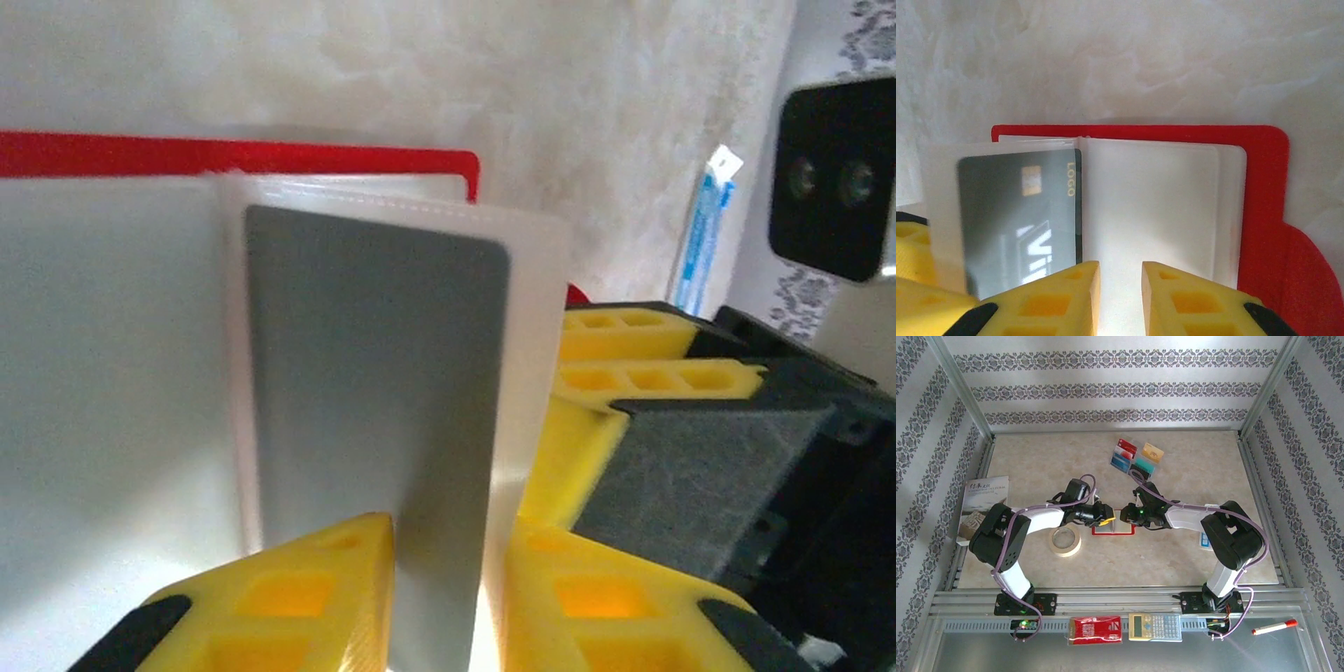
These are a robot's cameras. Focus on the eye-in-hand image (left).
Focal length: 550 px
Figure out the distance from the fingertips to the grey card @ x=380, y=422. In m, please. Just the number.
0.025
